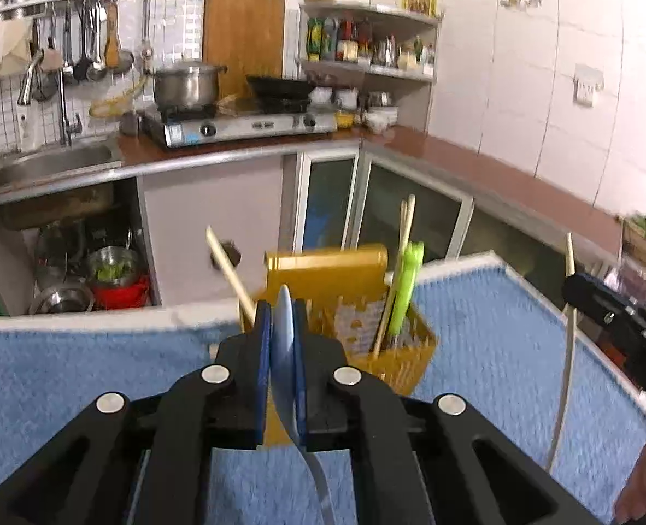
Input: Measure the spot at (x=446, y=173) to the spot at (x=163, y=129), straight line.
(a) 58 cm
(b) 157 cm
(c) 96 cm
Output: c
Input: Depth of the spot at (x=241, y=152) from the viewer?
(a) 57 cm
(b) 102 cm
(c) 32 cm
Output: b
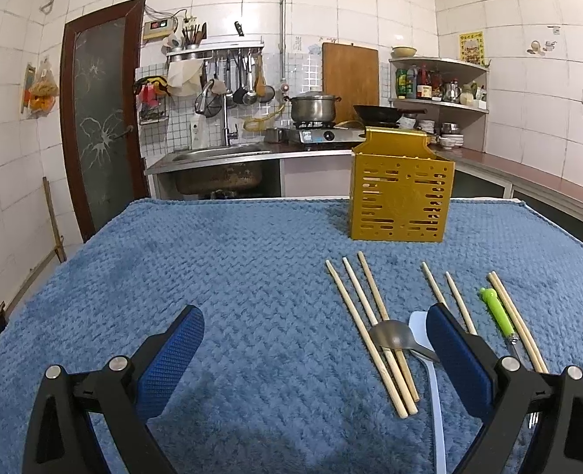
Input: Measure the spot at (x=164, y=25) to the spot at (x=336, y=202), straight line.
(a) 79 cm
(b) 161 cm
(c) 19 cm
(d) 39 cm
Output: b
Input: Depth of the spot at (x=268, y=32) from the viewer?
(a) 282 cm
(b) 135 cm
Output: b
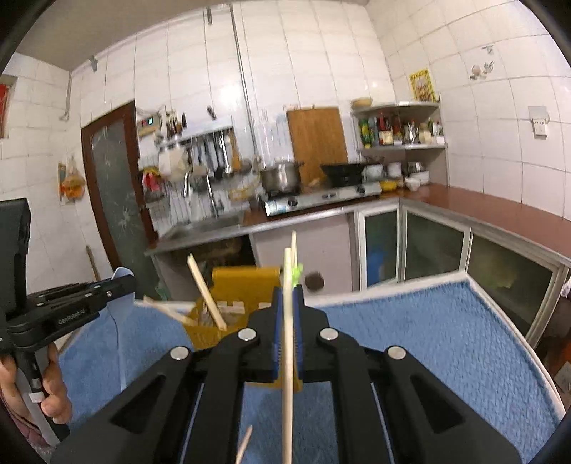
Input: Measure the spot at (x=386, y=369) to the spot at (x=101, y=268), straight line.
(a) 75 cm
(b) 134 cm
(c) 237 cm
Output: c
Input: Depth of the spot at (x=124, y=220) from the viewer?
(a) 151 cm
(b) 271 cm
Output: a
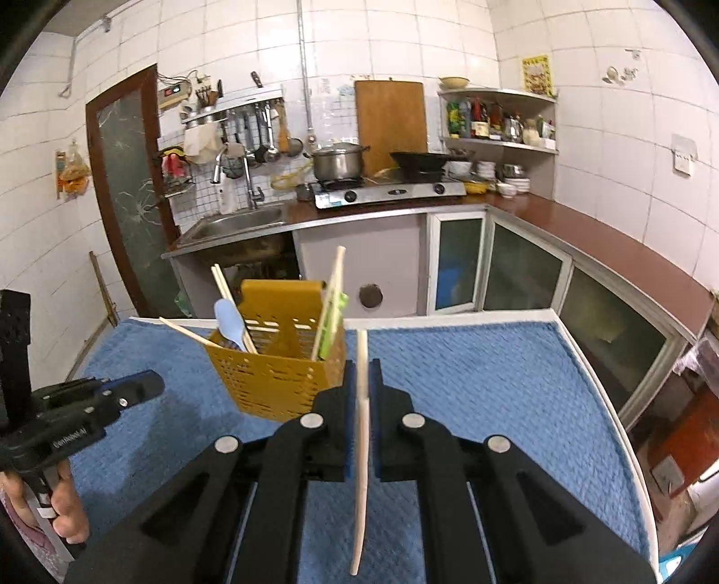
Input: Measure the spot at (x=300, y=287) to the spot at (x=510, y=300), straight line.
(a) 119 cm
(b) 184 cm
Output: a
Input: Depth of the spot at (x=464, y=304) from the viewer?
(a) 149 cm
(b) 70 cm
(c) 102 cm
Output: a
